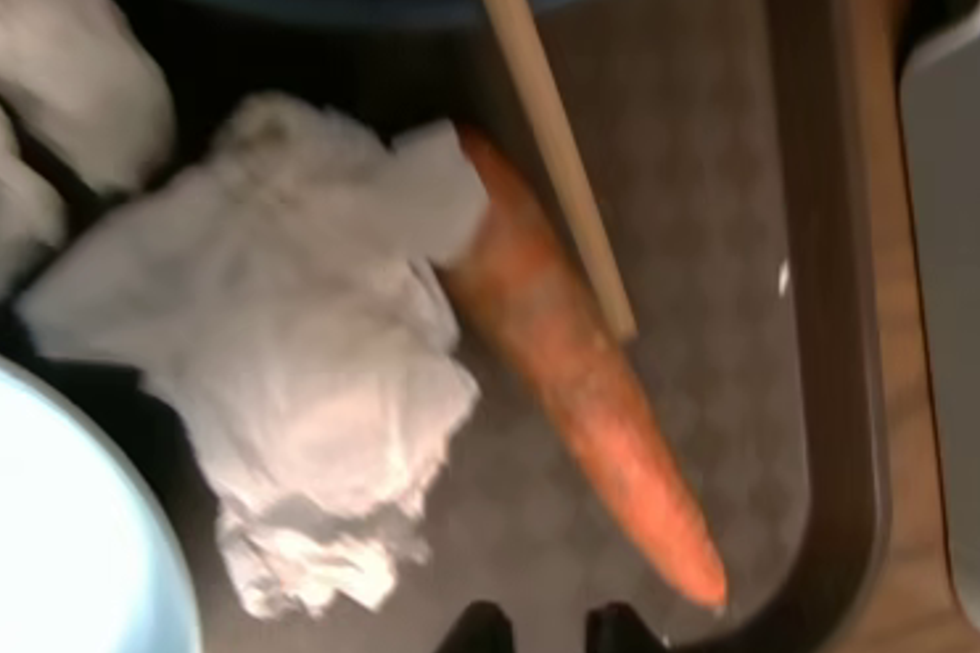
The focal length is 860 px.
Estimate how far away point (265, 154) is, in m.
0.146
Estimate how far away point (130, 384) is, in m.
0.178
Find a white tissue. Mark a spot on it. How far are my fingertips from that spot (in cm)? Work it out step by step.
Where the fingertips would meet: at (531, 645), depth ≈ 9.5 cm
White tissue: at (249, 286), depth ≈ 15.4 cm
Forward = object depth - fingertip depth = 15.4 - 9.5 = 5.9 cm
Right of the fingertips ≈ -5.1 cm
Down from the fingertips ≈ -4.4 cm
Straight-line distance = sqrt(forward^2 + right^2 + down^2) = sqrt(5.9^2 + (-5.1)^2 + (-4.4)^2) = 9.0 cm
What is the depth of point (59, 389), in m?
0.175
